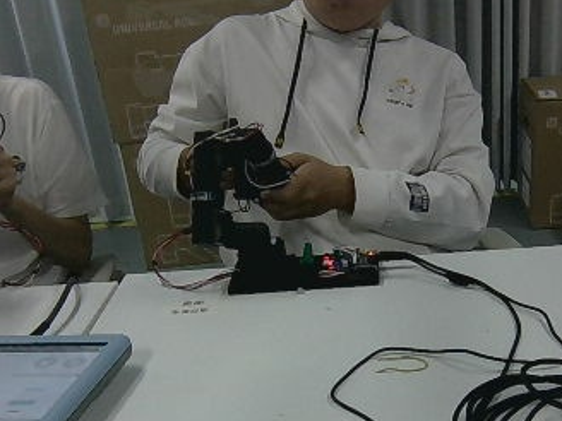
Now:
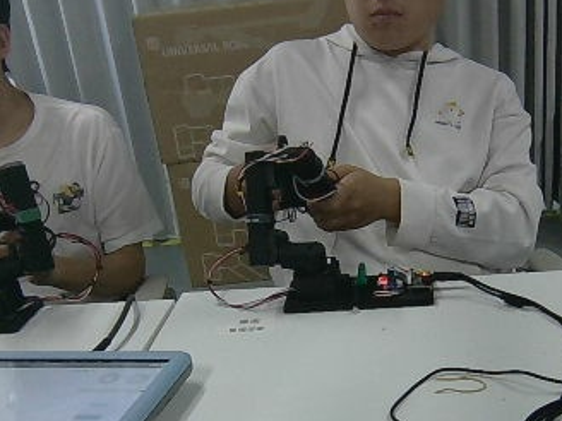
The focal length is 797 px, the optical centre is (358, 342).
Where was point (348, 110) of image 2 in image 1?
[298, 87]
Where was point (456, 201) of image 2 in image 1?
[409, 185]
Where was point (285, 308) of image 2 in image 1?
[229, 289]
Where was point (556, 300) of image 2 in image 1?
[499, 278]
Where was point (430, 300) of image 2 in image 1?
[376, 279]
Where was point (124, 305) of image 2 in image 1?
[64, 288]
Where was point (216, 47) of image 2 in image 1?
[168, 23]
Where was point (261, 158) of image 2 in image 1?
[209, 137]
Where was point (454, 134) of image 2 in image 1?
[406, 112]
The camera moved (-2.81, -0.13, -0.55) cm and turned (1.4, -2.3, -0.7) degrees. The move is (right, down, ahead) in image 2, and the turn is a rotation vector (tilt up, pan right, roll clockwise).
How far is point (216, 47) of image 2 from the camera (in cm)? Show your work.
Same point in image 1: (168, 23)
Lens distortion: small
With the camera's turn undone = (168, 23) rotated by (-1.4, 2.3, 0.7) degrees = (207, 46)
Parallax in x = 207 − 216 = -9 px, too small to triangulate
Estimated depth ≈ 260.5 cm
